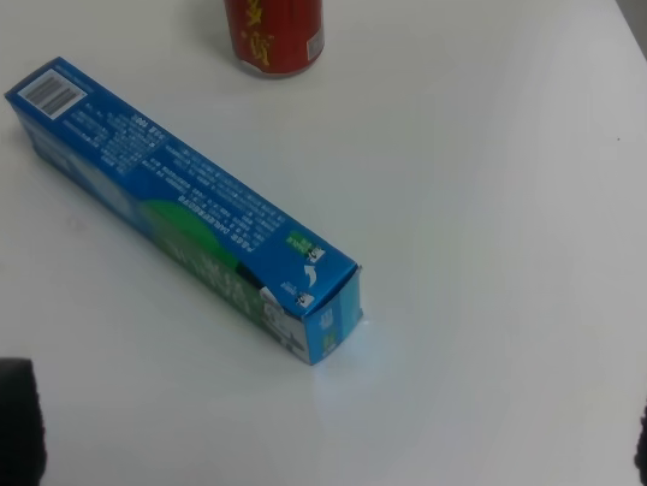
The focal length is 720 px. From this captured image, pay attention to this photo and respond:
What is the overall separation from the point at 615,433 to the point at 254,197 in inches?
8.56

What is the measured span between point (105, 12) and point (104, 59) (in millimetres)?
53

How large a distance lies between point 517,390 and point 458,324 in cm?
4.7

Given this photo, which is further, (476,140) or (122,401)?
(476,140)

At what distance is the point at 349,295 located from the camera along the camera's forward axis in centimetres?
36.8

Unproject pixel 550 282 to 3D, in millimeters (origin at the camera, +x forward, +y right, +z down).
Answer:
(412, 128, 22)

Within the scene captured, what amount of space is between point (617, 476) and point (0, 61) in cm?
48.5

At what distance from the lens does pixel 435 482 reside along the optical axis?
354 mm

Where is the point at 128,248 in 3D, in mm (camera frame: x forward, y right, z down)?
(438, -118, 3)

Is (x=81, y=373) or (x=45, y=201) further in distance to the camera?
(x=45, y=201)

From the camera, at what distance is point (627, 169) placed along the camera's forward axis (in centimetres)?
45.4

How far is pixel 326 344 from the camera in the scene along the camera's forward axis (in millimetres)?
382

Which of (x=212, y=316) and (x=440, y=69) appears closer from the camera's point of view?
(x=212, y=316)

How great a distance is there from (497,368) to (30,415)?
1.001ft

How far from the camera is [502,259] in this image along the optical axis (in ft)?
1.38

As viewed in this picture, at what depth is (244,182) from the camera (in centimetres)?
46.2

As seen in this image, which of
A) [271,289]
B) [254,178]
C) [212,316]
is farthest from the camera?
[254,178]

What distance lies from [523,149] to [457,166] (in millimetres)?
45

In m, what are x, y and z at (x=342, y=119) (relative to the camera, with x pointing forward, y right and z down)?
(0.489, 0.013, -0.083)

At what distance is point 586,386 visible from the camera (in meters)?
0.38

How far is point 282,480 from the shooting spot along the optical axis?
0.36m

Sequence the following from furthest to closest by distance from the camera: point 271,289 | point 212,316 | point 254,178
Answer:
point 254,178, point 212,316, point 271,289

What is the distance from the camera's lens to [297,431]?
0.37 metres
